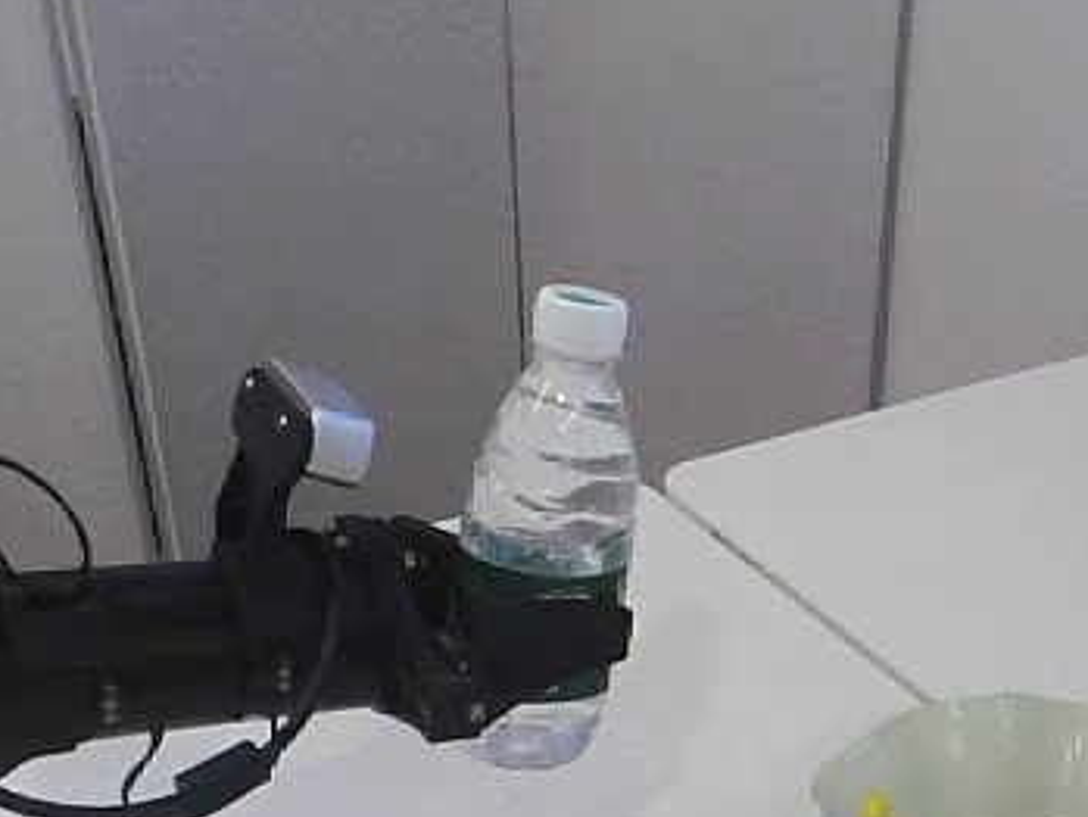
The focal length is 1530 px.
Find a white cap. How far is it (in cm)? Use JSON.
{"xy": [575, 319], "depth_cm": 52.2}
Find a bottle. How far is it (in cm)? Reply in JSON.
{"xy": [553, 472], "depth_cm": 52.5}
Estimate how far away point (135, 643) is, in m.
0.49
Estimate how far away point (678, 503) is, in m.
1.00
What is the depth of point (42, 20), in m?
1.23
